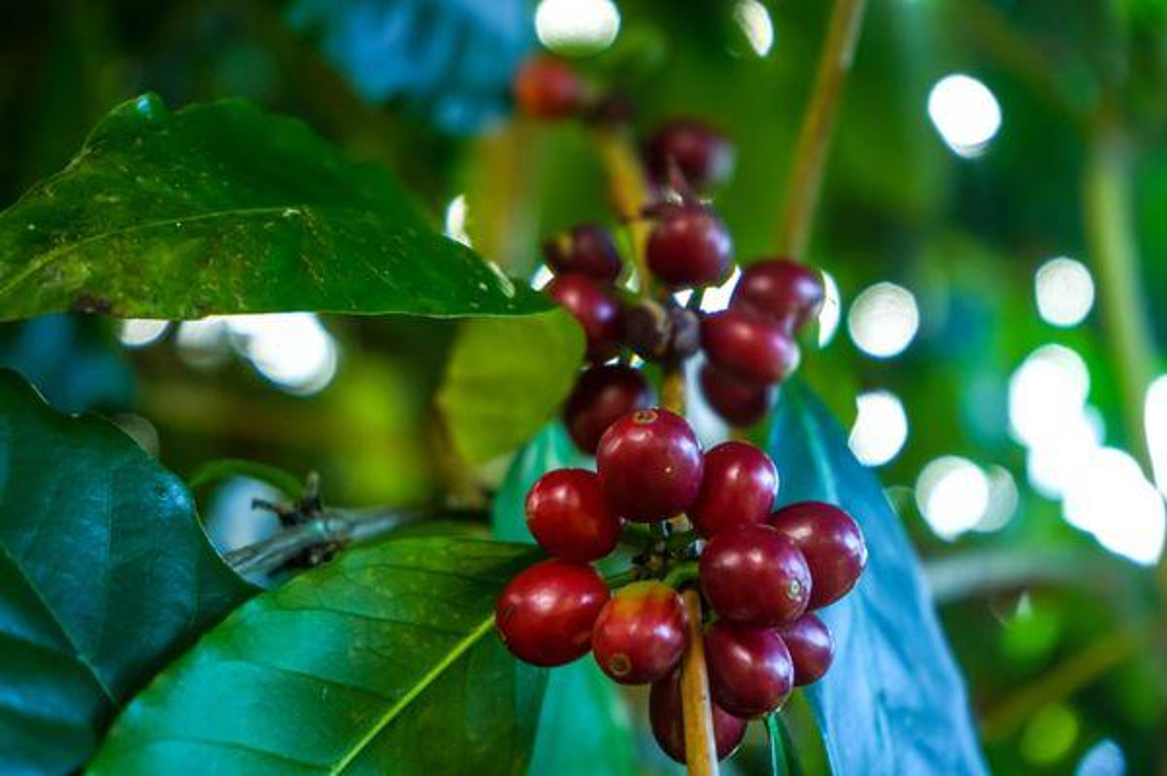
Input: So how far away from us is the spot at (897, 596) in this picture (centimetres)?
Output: Close to 28.4 centimetres.
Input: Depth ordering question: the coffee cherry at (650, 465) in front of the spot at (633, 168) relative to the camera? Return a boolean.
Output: true
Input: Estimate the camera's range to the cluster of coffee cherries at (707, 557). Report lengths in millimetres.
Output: I'd estimate 234 millimetres.
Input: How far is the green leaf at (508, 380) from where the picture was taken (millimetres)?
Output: I'd say 313 millimetres.
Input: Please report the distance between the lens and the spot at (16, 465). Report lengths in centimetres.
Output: Maybe 23.7 centimetres.
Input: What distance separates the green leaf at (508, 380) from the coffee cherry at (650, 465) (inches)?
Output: Roughly 3.2 inches in a straight line.
